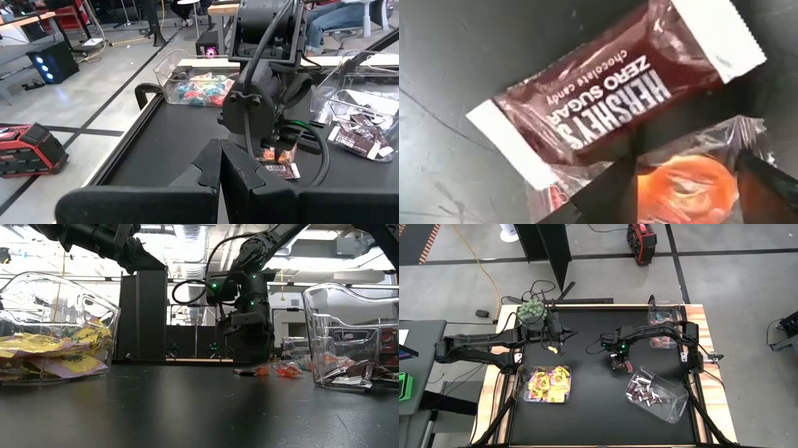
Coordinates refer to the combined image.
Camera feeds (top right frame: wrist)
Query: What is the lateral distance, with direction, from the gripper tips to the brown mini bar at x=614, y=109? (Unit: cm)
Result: About 2.1 cm to the left.
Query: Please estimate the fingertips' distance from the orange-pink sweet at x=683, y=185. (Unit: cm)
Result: The fingertips are 0.5 cm from the orange-pink sweet at x=683, y=185.
